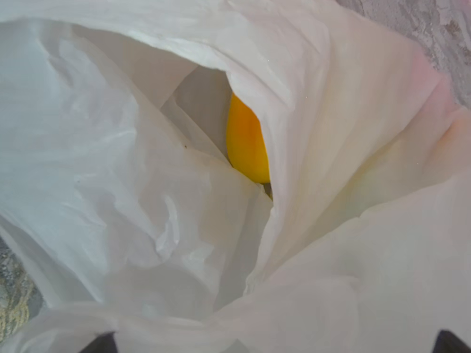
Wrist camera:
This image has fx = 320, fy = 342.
### Judging by the camera view, is the long yellow fruit at [247, 150] within 400 mm of the gripper's fingertips, straight-line? Yes or no?
Yes

### In the photo, does the plastic bag at [39, 106] sit to the right or to the left of the fingertips?
Left

### To avoid the plastic bag at [39, 106], does the gripper need to move down or up in the image?
Down

